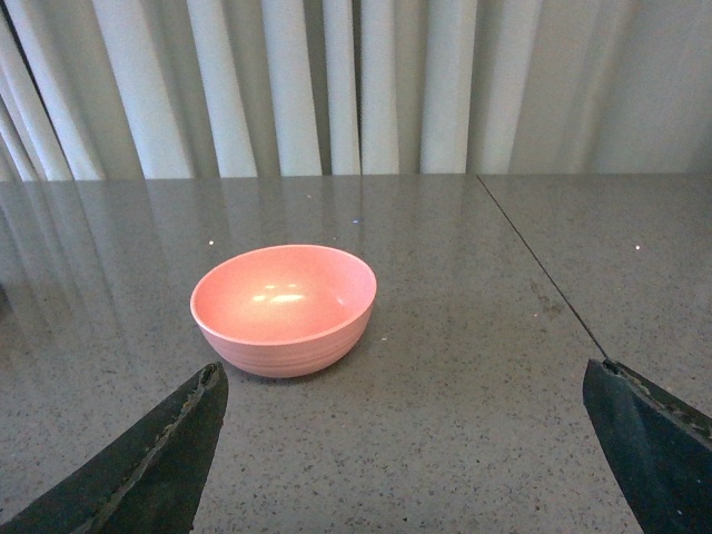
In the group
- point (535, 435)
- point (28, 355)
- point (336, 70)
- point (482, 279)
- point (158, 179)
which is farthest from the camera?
point (158, 179)

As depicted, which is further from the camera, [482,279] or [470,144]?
[470,144]

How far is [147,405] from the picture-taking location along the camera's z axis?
30.0cm

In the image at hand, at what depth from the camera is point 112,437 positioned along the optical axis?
0.908 feet

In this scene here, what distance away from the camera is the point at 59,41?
25.23 inches

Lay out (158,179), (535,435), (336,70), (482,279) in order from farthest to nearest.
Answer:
(158,179) > (336,70) > (482,279) > (535,435)

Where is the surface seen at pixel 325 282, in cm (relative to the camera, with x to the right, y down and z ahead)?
(-2.7, 0.8, 38.5)

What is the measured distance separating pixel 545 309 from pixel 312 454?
244mm

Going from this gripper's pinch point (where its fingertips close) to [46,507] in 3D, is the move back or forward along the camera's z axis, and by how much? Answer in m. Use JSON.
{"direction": "back", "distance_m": 0.041}

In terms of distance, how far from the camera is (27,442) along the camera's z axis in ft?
0.902

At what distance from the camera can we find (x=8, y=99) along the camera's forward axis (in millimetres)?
657

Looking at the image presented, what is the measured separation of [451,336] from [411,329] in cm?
3.3

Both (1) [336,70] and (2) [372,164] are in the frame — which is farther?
(2) [372,164]

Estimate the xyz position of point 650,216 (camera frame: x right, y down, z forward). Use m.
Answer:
(0.380, -0.072, 0.568)

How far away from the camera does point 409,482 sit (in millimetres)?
248

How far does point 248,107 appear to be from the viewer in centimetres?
69.2

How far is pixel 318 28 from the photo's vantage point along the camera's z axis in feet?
2.083

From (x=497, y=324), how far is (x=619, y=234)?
25.7cm

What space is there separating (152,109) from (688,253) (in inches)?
29.14

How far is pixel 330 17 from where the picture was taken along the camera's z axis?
61.3 centimetres

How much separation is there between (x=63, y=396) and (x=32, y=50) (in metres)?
0.572

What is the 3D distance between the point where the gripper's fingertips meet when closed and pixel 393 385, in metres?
0.222

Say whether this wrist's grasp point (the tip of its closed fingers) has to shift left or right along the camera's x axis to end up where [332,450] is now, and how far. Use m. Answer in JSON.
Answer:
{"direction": "left", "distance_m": 0.023}

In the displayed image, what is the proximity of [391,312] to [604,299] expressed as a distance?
198 millimetres

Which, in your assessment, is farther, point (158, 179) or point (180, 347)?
point (158, 179)

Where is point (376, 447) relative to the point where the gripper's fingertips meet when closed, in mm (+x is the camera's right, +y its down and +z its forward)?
(4, 84, 168)

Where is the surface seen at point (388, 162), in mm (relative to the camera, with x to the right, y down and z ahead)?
(52, -179, 725)
